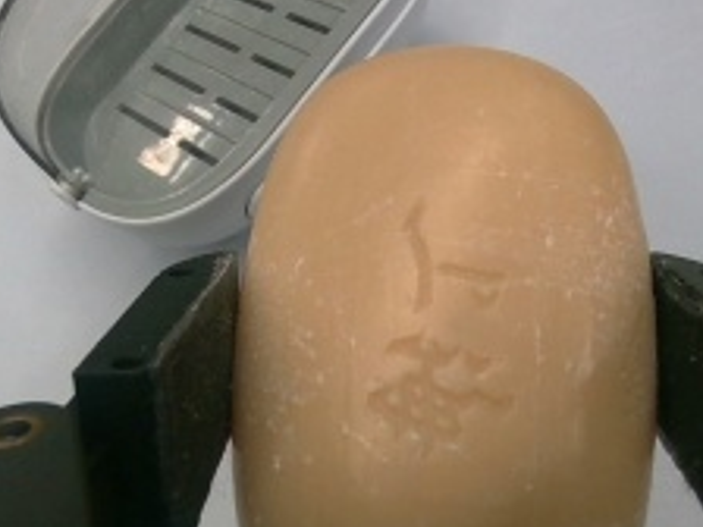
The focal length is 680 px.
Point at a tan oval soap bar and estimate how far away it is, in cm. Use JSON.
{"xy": [444, 381], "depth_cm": 7.6}
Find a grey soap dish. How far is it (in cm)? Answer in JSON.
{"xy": [167, 42], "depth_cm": 20.8}
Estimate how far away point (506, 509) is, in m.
0.075
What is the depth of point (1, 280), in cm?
22.9
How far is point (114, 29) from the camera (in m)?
0.203
